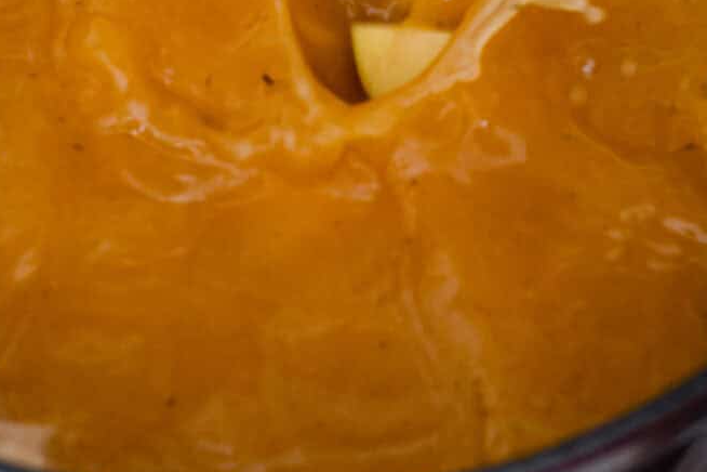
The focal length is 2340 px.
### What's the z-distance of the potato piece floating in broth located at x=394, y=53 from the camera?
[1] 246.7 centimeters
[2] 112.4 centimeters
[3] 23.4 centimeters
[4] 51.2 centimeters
4

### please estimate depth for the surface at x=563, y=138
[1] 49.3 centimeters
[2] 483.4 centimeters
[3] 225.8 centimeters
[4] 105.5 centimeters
1

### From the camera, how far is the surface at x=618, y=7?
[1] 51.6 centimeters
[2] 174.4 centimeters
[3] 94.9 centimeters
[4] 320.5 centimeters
1

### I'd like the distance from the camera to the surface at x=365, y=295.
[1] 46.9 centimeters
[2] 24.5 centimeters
1

